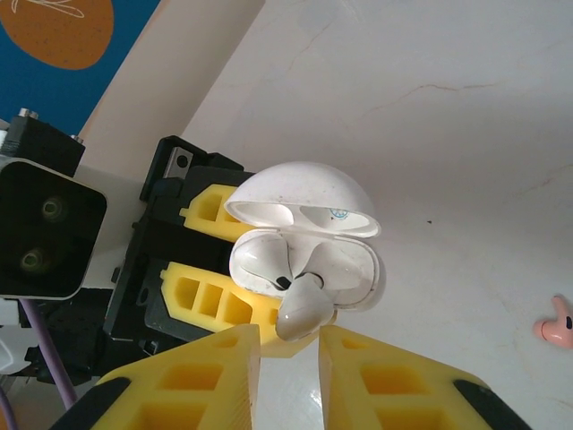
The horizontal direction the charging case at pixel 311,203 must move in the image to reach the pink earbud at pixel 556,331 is right.
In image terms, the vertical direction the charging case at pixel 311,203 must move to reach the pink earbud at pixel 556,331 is down.
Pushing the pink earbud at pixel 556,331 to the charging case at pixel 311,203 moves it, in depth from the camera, closer
